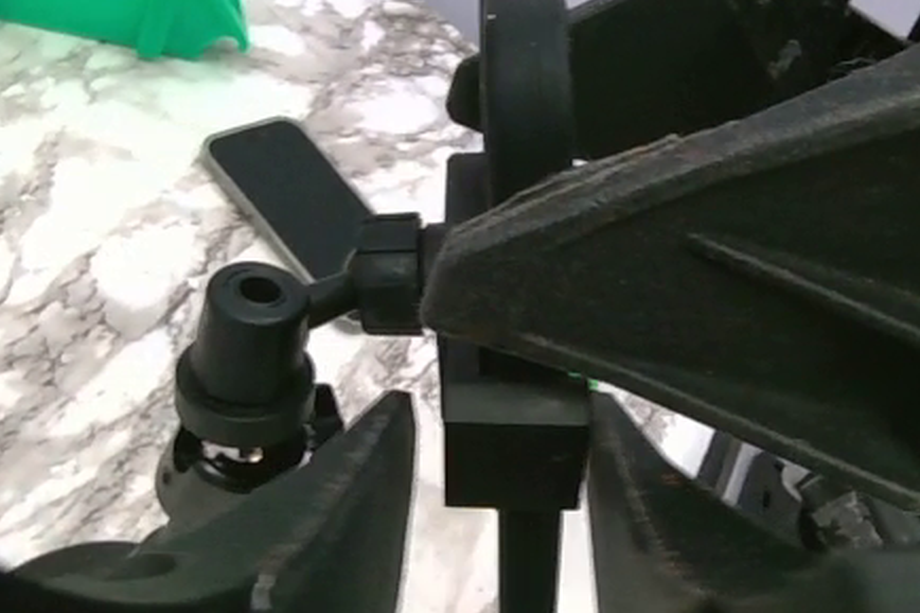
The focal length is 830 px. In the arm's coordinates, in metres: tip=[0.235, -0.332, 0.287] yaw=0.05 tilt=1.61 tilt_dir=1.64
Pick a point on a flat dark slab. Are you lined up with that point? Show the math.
Flat dark slab: at (287, 189)
Spot straight below the gripper: (499, 410)
Error right in the picture ≈ -0.025 m
Error up in the picture ≈ 0.307 m
Picture right, in the arm's axes = (cos(yaw), sin(yaw)) = (cos(0.05), sin(0.05)) = (0.999, 0.050)
Picture up, in the arm's axes = (-sin(yaw), cos(yaw)) = (-0.050, 0.999)
Move = error right * picture right + error up * picture up = -0.025 * (0.999, 0.050) + 0.307 * (-0.050, 0.999) = (-0.040, 0.305) m
Goal = tip + move = (0.235, -0.332) + (-0.040, 0.305) = (0.195, -0.027) m
Length of the move = sqrt((-0.040)^2 + 0.305^2) = 0.308 m
Lined up (within 0.02 m)? 0.308 >= 0.02, so no
